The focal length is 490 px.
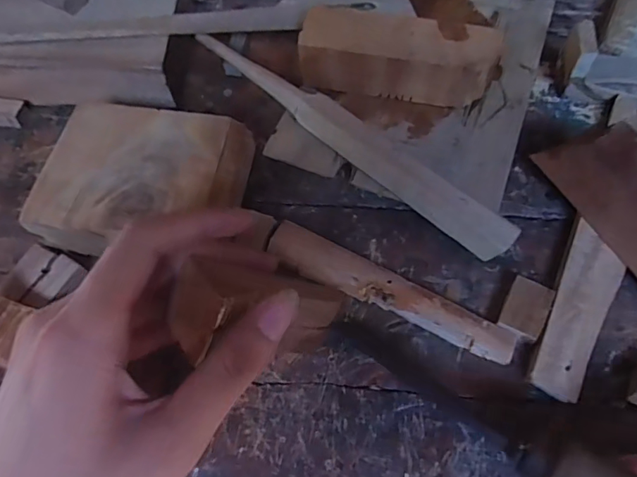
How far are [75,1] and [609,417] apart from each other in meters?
0.409

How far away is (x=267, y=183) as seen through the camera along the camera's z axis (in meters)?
0.315

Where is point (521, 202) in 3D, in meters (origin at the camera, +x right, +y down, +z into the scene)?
(0.130, -0.023, 0.309)

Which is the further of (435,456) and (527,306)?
(527,306)

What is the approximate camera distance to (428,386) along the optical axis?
255mm

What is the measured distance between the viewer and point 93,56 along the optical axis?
0.315m

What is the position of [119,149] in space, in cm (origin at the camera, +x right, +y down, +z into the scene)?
(-11.3, -5.0, 28.0)

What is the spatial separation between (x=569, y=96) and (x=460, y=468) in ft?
0.887

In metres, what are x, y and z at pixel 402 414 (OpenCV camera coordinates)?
(0.043, 0.090, 0.249)

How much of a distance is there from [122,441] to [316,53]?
0.788 ft

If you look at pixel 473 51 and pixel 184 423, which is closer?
pixel 184 423

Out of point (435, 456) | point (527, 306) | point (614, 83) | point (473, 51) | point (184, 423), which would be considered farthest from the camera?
point (614, 83)

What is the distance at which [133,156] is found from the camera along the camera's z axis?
0.277 meters

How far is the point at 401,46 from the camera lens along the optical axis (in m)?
0.299

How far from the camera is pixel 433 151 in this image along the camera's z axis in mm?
306

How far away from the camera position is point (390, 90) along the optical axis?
322 millimetres

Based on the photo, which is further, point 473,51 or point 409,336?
point 473,51

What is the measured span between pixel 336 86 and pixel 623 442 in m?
0.262

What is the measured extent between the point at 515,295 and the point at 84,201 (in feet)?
0.784

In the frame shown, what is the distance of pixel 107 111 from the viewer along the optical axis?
0.966ft

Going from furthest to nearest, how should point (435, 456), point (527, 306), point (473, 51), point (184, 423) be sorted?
point (473, 51) → point (527, 306) → point (435, 456) → point (184, 423)

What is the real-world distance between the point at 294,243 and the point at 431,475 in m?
0.140

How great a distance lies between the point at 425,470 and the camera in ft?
0.775
